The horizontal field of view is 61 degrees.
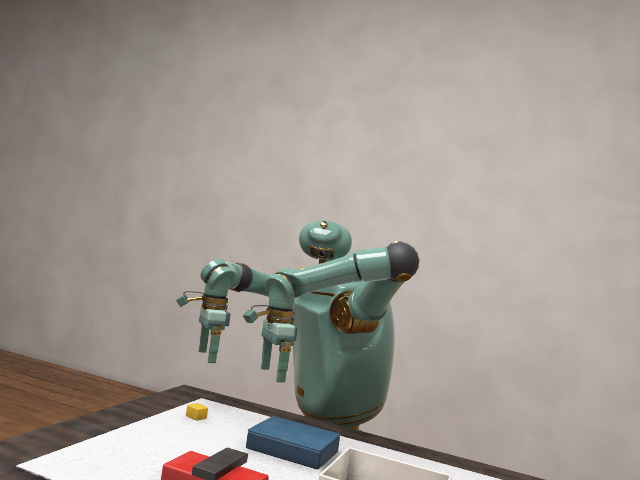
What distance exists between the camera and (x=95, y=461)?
3.442 feet

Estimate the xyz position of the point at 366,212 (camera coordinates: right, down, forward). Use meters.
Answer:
(0.305, -0.180, 3.546)

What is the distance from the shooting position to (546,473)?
3.06m

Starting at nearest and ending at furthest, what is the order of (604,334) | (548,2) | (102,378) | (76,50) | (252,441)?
(252,441), (604,334), (548,2), (102,378), (76,50)

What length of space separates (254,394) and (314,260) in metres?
1.03

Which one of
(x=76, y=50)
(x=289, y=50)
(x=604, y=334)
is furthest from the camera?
(x=76, y=50)

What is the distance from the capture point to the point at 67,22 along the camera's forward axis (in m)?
4.63

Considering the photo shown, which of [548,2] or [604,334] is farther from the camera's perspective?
[548,2]

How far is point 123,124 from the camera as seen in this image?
433.3cm

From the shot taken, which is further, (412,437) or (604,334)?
(412,437)

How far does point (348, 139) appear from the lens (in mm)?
3626

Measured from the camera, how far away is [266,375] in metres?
3.73

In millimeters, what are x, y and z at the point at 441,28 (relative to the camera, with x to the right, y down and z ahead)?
(775, -1349, 3447)

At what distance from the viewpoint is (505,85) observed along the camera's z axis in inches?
129.15

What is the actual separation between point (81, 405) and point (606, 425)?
3187mm

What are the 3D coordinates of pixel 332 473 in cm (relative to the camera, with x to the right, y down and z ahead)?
(2.3, 43.6, 100.9)

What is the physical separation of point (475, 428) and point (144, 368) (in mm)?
2429

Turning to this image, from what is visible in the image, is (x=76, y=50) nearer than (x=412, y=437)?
No

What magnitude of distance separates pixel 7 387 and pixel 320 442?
10.941 ft

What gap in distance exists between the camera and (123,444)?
1148 millimetres

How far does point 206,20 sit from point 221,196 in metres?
1.37

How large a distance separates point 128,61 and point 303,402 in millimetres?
3608

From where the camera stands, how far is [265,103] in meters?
3.88
